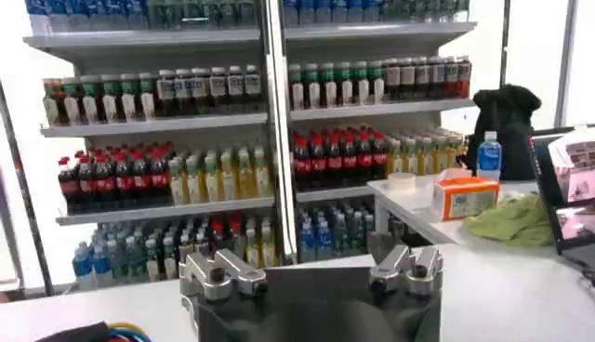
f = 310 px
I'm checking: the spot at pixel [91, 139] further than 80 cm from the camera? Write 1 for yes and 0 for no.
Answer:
1
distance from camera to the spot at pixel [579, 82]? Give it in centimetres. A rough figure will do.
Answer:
208
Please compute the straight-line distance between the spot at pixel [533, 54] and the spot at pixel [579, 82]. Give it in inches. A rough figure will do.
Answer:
15
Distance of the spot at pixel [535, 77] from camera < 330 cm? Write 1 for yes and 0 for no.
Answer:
1
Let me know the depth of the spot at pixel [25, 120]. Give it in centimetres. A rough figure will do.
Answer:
170
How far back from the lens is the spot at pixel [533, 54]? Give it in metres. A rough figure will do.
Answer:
2.05
